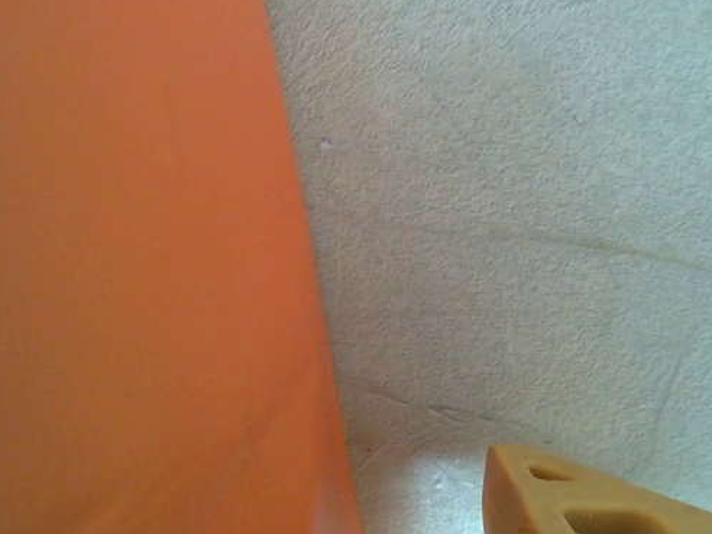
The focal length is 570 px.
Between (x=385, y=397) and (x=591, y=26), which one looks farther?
(x=385, y=397)

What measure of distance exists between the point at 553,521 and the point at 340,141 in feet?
0.198

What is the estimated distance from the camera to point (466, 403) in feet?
0.313

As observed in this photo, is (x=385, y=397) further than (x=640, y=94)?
Yes

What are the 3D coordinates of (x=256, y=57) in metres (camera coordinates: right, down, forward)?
(-0.015, -0.032, 0.087)

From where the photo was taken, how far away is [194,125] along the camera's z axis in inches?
3.44

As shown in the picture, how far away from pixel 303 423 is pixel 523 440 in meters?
0.038

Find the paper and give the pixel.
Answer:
(104,285)

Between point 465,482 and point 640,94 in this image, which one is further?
point 465,482

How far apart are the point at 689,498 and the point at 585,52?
7.3cm

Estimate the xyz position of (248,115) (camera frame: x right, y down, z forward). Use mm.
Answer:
(-17, -23, 88)

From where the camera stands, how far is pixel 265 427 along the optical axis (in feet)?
0.317

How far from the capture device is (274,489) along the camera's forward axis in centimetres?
9.5

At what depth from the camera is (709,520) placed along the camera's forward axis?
6.6 cm

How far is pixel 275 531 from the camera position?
3.71 inches

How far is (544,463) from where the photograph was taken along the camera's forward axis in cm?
8.2

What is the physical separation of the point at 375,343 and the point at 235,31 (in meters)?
0.054

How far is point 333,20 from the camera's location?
0.084m
